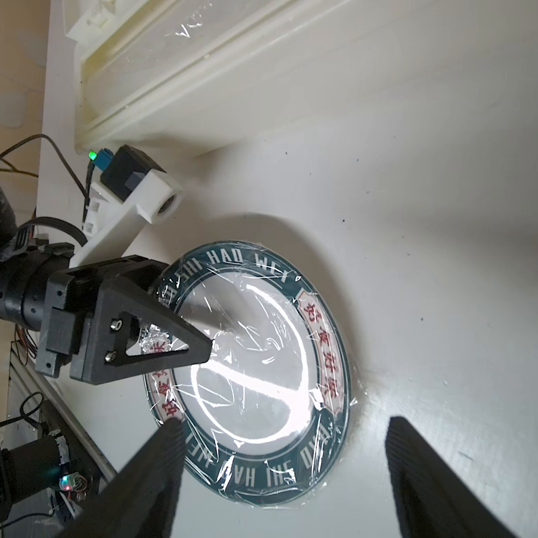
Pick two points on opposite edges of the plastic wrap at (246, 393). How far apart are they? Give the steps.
Actual size ≈ 18.5 cm
Edge pixels: (238, 500), (259, 246)
Apparent size = √((259 - 238)² + (500 - 246)²) = 255 px
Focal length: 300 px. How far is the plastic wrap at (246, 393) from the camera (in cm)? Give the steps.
Depth = focal length × actual size / apparent size = 300 × 18.5 / 255 = 21.8 cm
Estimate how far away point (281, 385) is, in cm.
21.8
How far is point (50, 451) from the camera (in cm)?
43.4
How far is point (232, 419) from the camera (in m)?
0.246
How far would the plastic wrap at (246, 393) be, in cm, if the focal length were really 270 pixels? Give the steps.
Depth = focal length × actual size / apparent size = 270 × 18.5 / 255 = 19.6 cm
